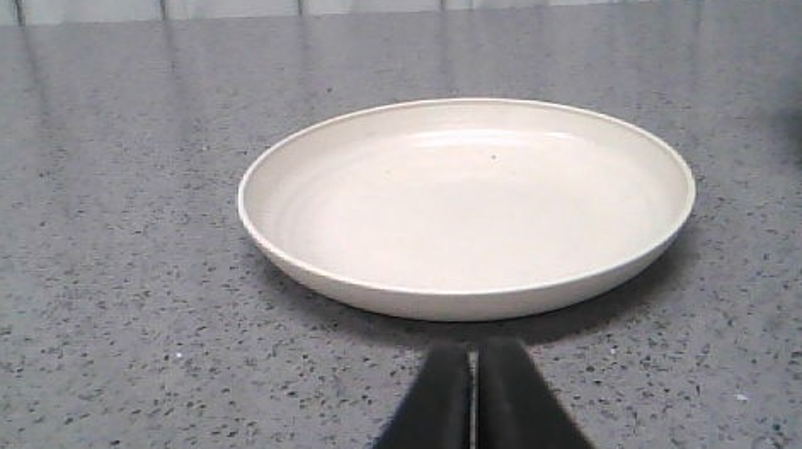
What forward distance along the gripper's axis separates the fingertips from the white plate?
254 millimeters.
